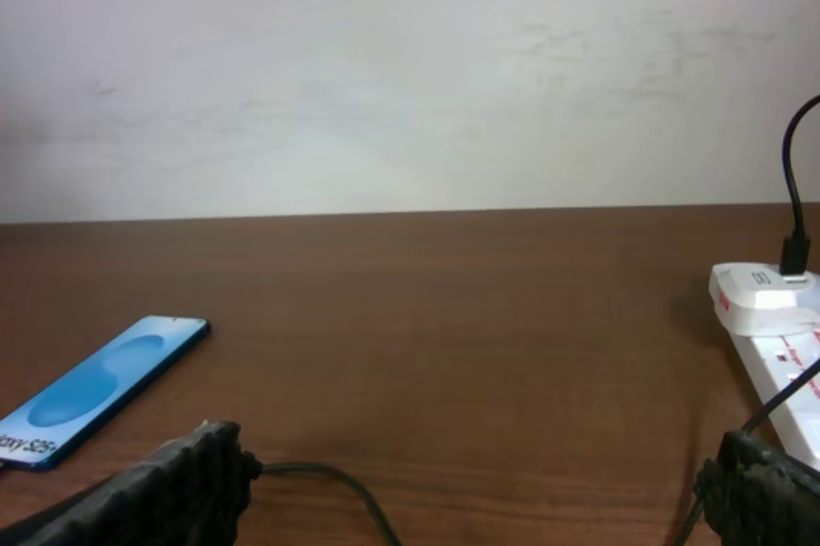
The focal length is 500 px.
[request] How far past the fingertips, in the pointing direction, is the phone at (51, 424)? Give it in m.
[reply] 0.191 metres
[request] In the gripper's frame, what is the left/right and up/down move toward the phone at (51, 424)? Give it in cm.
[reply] 30.0 centimetres to the left, then 16.8 centimetres down
